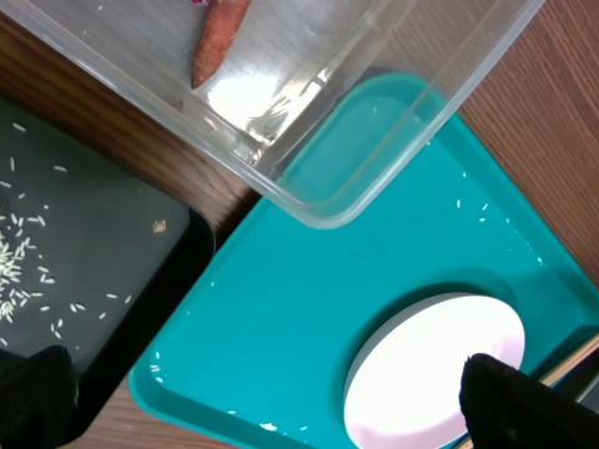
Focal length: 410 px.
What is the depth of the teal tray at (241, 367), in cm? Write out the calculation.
Actual size ~ 35.4 cm
Edge pixels: (139, 402), (543, 224)
Size in the image = sqrt((543 - 139)**2 + (402 - 224)**2) = 441 px
Depth = focal length * actual size / size in the image = 410 * 35.4 / 441 = 32.9 cm
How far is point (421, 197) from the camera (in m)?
0.307
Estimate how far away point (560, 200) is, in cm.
35.4
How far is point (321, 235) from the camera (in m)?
0.295
